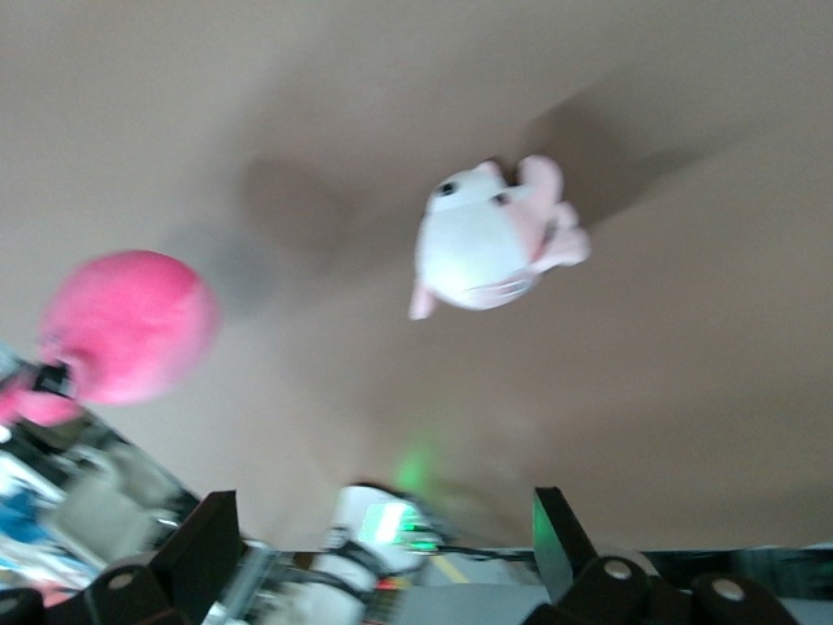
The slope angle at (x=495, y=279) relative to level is 22°.
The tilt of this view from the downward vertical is 44°.
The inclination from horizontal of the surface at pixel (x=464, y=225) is 35°.
